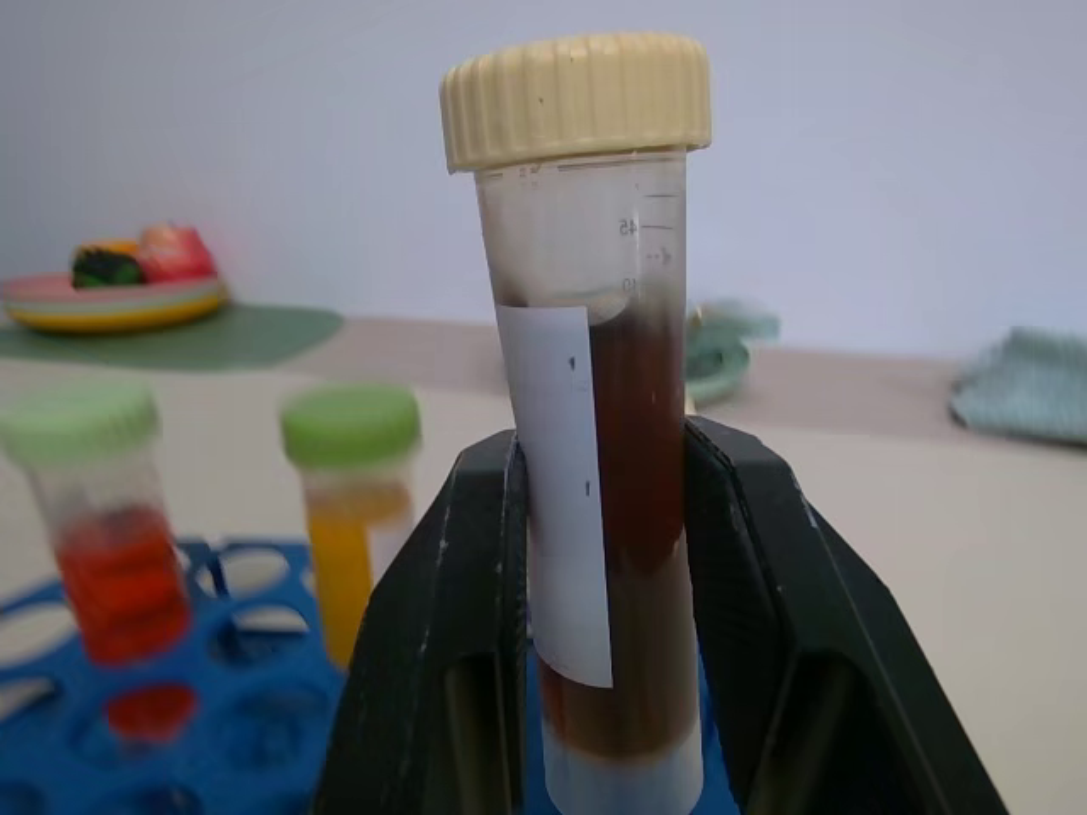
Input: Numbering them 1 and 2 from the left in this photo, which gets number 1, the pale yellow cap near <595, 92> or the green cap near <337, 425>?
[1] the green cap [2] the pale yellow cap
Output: 1
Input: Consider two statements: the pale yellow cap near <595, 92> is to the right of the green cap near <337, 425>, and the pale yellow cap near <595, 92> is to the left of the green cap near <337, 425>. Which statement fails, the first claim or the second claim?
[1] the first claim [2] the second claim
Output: 2
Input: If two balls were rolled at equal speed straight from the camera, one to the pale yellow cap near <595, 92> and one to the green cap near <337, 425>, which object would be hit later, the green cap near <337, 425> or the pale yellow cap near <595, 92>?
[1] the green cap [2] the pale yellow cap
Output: 1
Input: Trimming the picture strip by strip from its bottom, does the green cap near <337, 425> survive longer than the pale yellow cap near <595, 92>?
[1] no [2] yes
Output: 1
